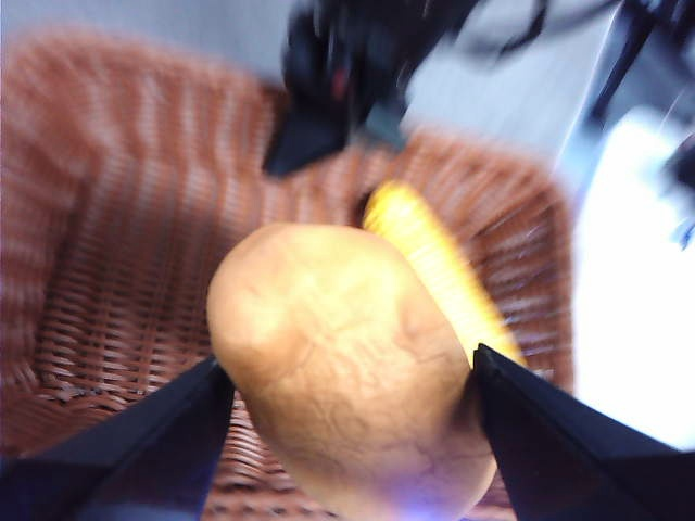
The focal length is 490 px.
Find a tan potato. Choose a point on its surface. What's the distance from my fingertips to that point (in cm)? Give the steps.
Where the fingertips would meet: pixel (355, 360), depth: about 13.3 cm
Tan potato: pixel (348, 357), depth: about 10.5 cm
Forward = object depth - fingertip depth = 10.5 - 13.3 = -2.8 cm
Right of the fingertips: about -0.2 cm
Down from the fingertips: about -0.6 cm
Distance = sqrt(forward^2 + right^2 + down^2) = sqrt((-2.8)^2 + (-0.2)^2 + (-0.6)^2) = 2.9 cm
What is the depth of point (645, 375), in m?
0.38
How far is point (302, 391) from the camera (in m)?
0.10
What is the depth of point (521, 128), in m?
0.44
